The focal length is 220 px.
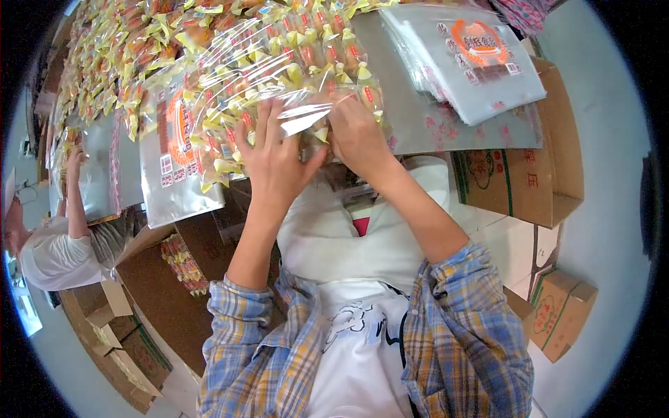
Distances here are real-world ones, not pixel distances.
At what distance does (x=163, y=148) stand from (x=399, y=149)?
49.8cm

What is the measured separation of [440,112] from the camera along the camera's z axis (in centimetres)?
35.8

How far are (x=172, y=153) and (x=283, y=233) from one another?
1.037 ft

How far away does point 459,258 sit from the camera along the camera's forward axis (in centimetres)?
27.1

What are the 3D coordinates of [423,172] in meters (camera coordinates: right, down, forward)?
(0.212, -0.077, 0.450)

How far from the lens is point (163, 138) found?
357 mm

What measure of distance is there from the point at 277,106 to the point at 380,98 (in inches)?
6.19

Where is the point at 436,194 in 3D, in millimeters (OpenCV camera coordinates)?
(241, -28, 447)

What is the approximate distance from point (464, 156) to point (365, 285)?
0.861 meters

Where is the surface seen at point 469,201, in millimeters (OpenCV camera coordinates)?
(694, -28, 904)

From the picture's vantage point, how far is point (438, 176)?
44.7 cm

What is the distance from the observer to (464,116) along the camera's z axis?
0.319m

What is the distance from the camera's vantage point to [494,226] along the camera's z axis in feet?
3.282

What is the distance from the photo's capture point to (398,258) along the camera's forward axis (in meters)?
0.433

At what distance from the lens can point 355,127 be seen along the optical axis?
0.887 ft

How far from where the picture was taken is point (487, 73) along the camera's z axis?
31.1 centimetres

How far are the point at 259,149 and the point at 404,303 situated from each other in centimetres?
33.8

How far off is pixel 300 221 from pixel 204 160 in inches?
9.41
